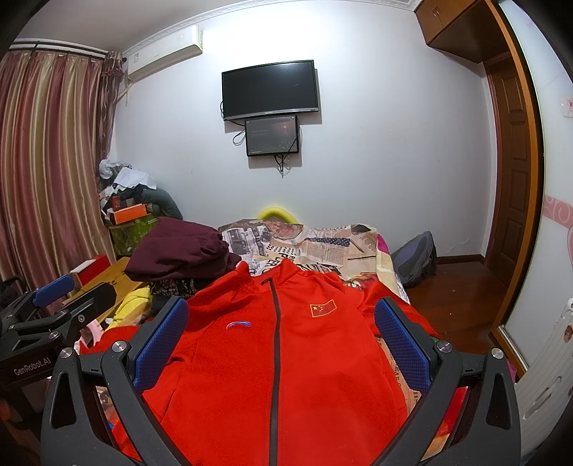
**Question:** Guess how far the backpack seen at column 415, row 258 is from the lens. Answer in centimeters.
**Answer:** around 134.6 centimeters

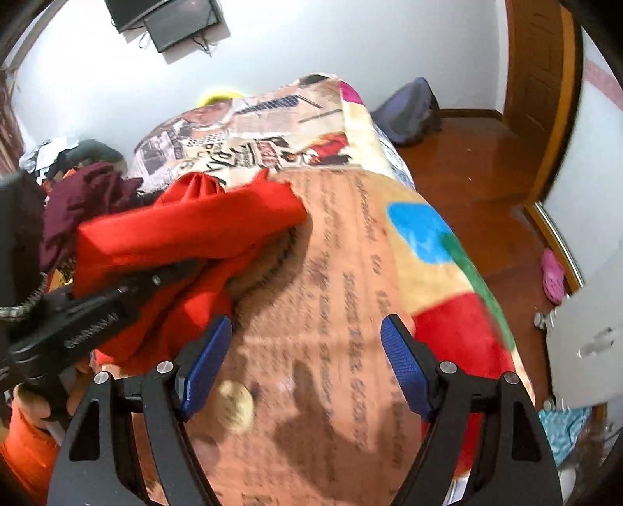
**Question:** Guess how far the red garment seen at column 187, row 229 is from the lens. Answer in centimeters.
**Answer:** around 13.7 centimeters

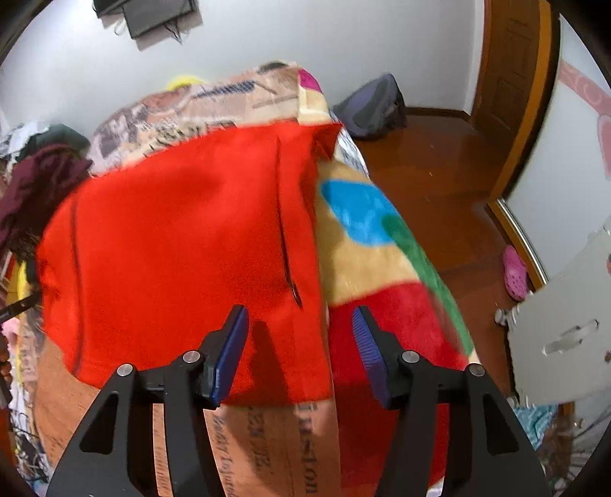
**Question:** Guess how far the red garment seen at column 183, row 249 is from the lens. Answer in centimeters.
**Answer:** around 15.6 centimeters

